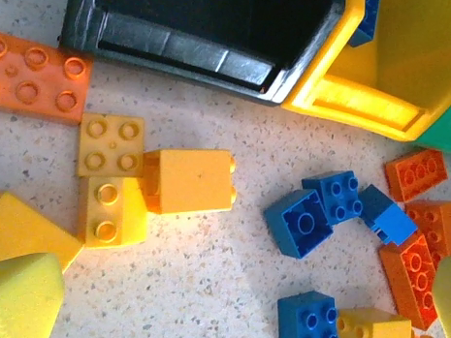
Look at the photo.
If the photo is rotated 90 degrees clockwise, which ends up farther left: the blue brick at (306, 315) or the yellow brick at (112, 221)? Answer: The blue brick.
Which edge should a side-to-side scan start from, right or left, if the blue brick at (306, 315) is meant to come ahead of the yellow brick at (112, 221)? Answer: Right.
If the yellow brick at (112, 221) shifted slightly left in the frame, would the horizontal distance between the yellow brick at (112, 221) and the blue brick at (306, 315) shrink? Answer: No.
